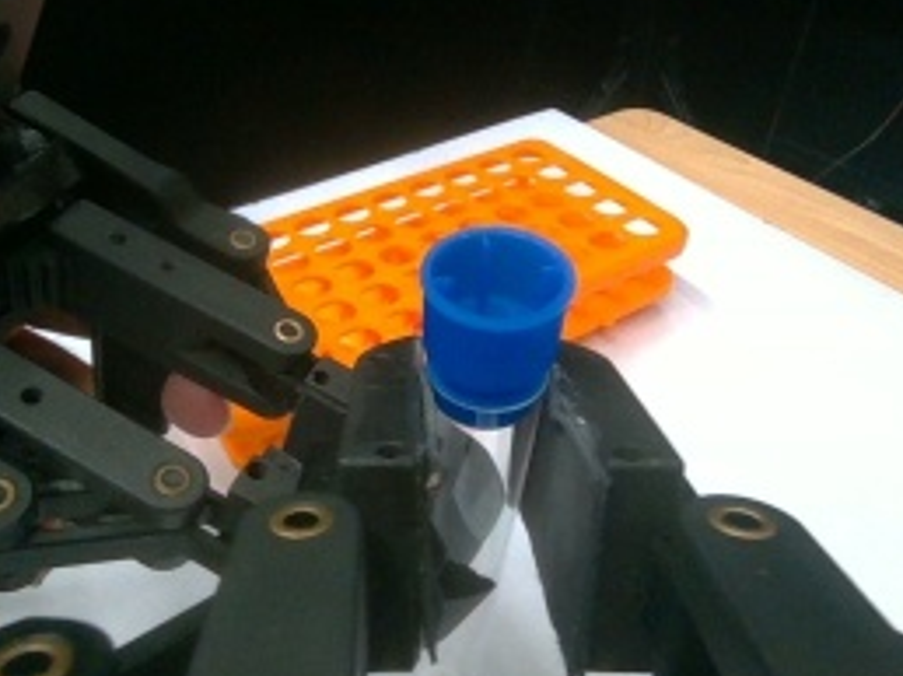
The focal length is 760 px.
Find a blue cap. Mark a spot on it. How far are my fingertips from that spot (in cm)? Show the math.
Where the fingertips would meet: pixel (461, 407), depth ≈ 11.2 cm
Blue cap: pixel (498, 320), depth ≈ 6.8 cm
Ahead = object depth - fingertip depth = 6.8 - 11.2 = -4.4 cm
Right of the fingertips ≈ 0.0 cm
Down from the fingertips ≈ -1.0 cm
Distance = sqrt(ahead^2 + right^2 + down^2) = sqrt((-4.4)^2 + 0.0^2 + (-1.0)^2) = 4.5 cm
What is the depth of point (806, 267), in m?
0.418
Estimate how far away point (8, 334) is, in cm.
14.5
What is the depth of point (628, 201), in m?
0.386
